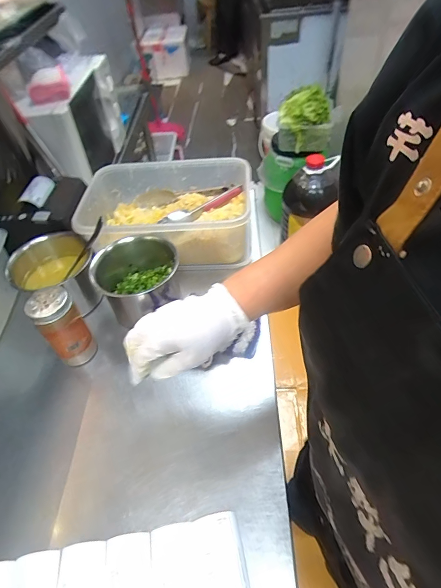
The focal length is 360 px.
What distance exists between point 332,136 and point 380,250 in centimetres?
155.4

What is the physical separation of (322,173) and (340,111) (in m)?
0.376

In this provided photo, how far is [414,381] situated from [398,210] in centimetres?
8.8

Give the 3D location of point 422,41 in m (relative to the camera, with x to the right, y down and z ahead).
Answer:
(0.111, -0.139, 0.196)

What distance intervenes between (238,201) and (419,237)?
21.04 inches

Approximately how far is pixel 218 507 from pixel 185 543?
50 mm

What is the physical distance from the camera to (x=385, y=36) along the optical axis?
1493mm

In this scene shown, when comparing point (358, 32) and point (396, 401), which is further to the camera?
point (358, 32)

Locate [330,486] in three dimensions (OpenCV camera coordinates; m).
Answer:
(0.078, 0.136, 0.251)

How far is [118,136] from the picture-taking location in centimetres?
119.9

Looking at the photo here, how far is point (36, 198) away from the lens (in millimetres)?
661

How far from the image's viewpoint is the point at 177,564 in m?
0.372

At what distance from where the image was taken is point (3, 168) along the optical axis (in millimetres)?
807

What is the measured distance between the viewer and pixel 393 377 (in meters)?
0.171

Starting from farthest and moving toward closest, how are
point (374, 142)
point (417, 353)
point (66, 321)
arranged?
1. point (66, 321)
2. point (374, 142)
3. point (417, 353)

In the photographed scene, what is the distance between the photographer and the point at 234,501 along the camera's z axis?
40.9cm

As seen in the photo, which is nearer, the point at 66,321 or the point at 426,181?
the point at 426,181

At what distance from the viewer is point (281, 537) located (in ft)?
1.249

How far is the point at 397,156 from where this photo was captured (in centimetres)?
20.0

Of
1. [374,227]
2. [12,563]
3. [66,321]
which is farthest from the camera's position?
[66,321]

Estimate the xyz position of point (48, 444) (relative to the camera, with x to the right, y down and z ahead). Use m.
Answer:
(-0.233, 0.204, 0.480)

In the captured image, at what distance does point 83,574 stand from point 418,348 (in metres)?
0.406

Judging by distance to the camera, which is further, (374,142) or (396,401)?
(374,142)
